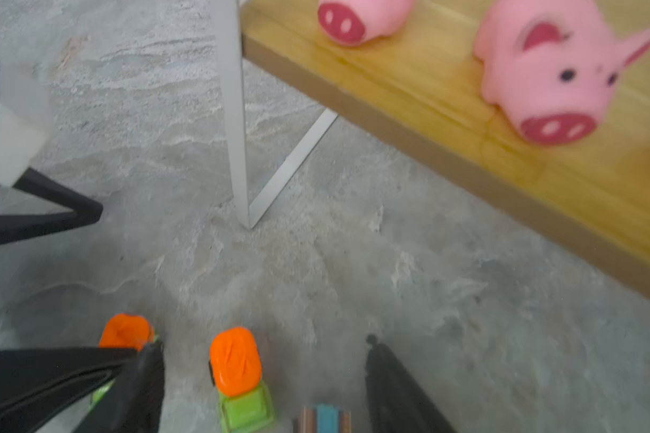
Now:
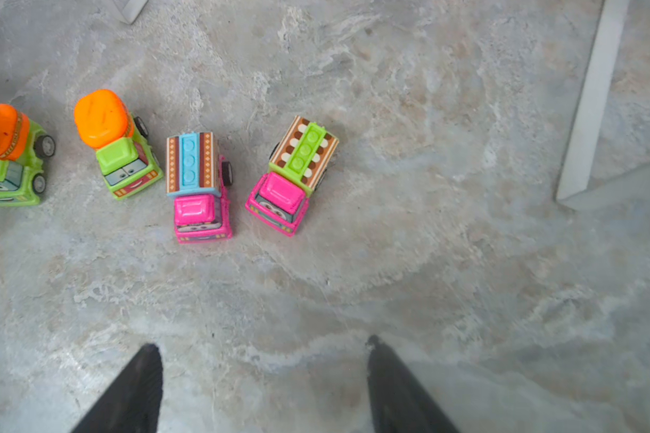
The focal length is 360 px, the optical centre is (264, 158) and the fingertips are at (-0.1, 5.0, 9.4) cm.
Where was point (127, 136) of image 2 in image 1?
[259, 388]
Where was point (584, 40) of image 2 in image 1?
out of view
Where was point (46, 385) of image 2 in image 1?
out of view
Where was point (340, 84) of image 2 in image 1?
[453, 354]
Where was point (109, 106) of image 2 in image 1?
[249, 354]
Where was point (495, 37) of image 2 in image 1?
[597, 339]
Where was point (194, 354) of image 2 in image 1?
out of view
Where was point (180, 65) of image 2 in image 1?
[296, 288]
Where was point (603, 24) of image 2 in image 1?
out of view
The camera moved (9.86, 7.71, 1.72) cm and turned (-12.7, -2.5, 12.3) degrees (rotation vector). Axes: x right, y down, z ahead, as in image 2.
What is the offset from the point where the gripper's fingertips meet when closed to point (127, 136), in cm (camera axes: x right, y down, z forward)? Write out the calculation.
Match in image 1: (259, 388)
Lens distortion: small
With the camera's turn undone = (259, 388) rotated by (12.7, 2.5, -12.3) degrees = (311, 284)
Disparity in x = 311 − 127 = 184 px
Pixels from centre = 311 − 264 = 47 px
Depth = (focal length × move right − pixels from centre × move ahead) / disparity = (360 × 9.86 − 47 × 1.72) / 184 = (3549.6 − 80.84) / 184 = 3468.76 / 184 = 18.9 cm
Right of the camera = (x − centre x) × depth / focal length = (127 − 264) × 18.9 / 360 = -7.2 cm
Down from the camera = (y − centre y) × depth / focal length = (136 − 158) × 18.9 / 360 = -1.2 cm
From the fingertips = (right, down, depth) − fingertips = (-7.2, -1.2, 18.9) − (-0.1, 5.0, 9.4) = (-7.1, -6.2, 9.5) cm
If I closed now, would that point be between the fingertips? no
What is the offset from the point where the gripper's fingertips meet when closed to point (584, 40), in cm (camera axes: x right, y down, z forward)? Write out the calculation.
Match in image 1: out of view, so can't triangulate
Depth ≈ 21.2 cm
Right of the camera ≈ 18.9 cm
Down from the camera ≈ -6.6 cm
From the fingertips = (right, down, depth) − fingertips = (18.9, -6.6, 21.2) − (-0.1, 5.0, 9.4) = (19.0, -11.6, 11.8) cm
If I closed now, would that point be between the fingertips? no
